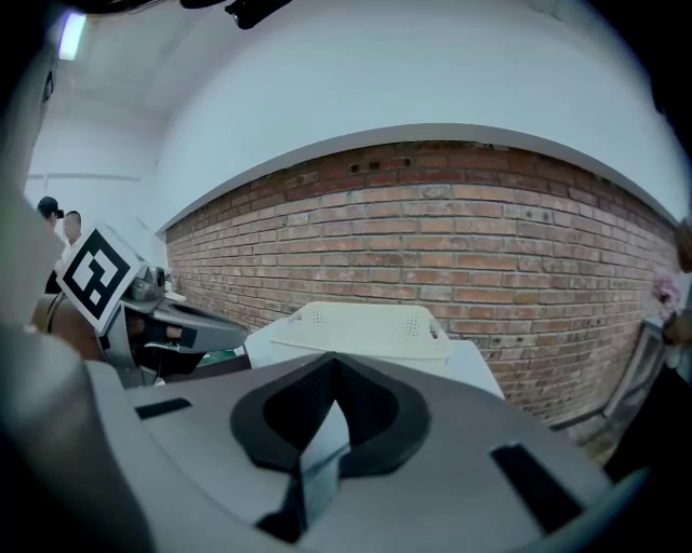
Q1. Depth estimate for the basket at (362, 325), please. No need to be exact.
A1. 488 mm

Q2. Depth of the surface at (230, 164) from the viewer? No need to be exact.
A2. 583 mm

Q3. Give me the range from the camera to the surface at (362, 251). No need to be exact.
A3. 587 mm

